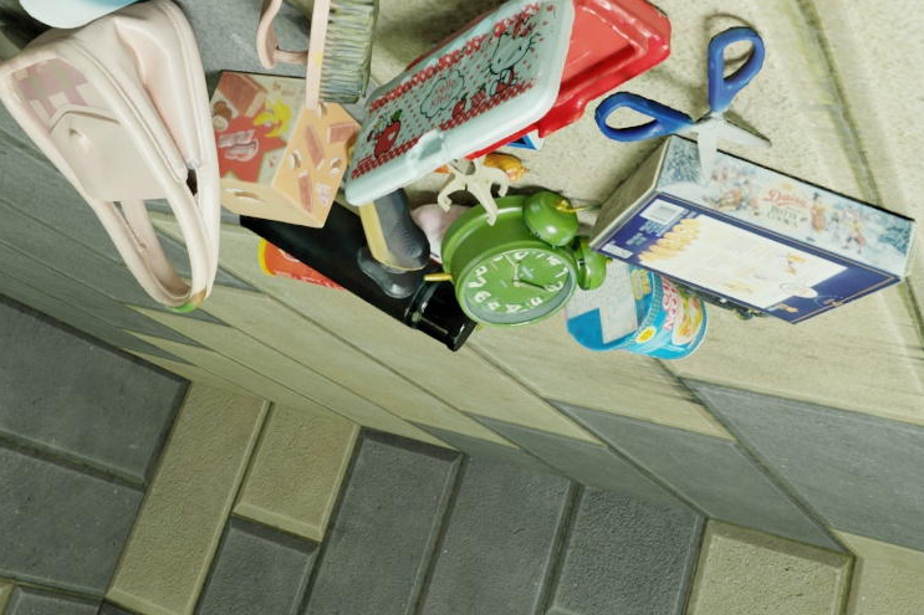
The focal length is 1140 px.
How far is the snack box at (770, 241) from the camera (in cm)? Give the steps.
Edge pixels: (616, 189), (890, 286)
Physical span parallel to the image plane ≈ 21.3 cm
Span in the image = √((890 − 616)² + (286 − 189)²) = 291 px
Depth = focal length × physical span / span in the image = 1140 × 21.3 / 291 = 83.4 cm
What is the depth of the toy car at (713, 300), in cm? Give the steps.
Edge pixels: (672, 282), (766, 316)
Physical span parallel to the image plane ≈ 8.4 cm
Span in the image = √((766 − 672)² + (316 − 282)²) = 100 px
Depth = focal length × physical span / span in the image = 1140 × 8.4 / 100 = 95.8 cm
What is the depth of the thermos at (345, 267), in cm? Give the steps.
Edge pixels: (241, 216), (456, 351)
Physical span parallel to the image plane ≈ 24.2 cm
Span in the image = √((456 − 241)² + (351 − 216)²) = 254 px
Depth = focal length × physical span / span in the image = 1140 × 24.2 / 254 = 108.6 cm
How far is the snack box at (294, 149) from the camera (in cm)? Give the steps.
Edge pixels: (284, 76), (285, 223)
Physical span parallel to the image plane ≈ 11.6 cm
Span in the image = √((285 − 284)² + (223 − 76)²) = 147 px
Depth = focal length × physical span / span in the image = 1140 × 11.6 / 147 = 90.0 cm
